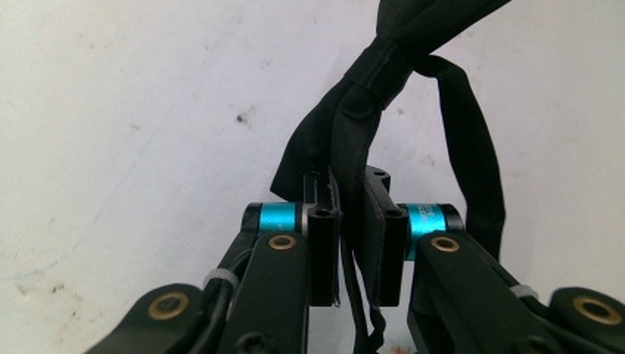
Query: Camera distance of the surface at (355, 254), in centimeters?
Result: 9.5
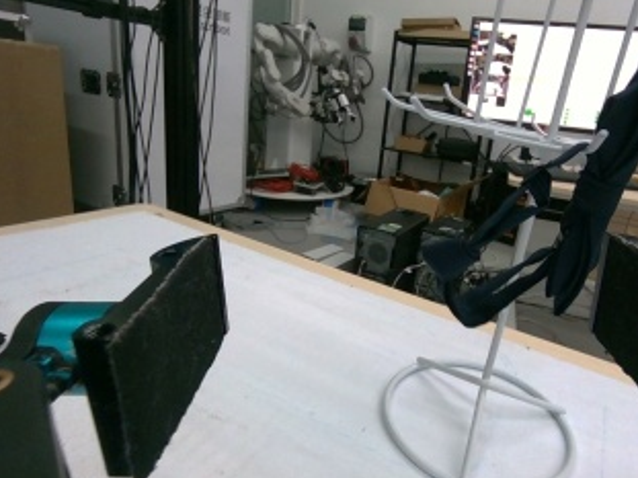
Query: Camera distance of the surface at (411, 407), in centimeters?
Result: 32.5
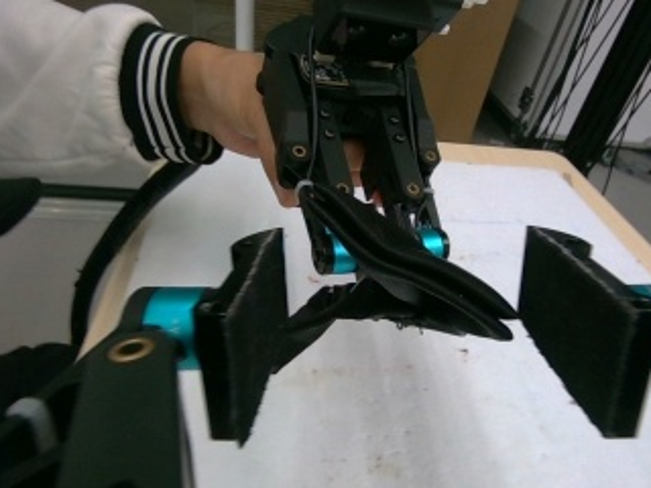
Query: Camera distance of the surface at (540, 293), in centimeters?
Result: 9.2
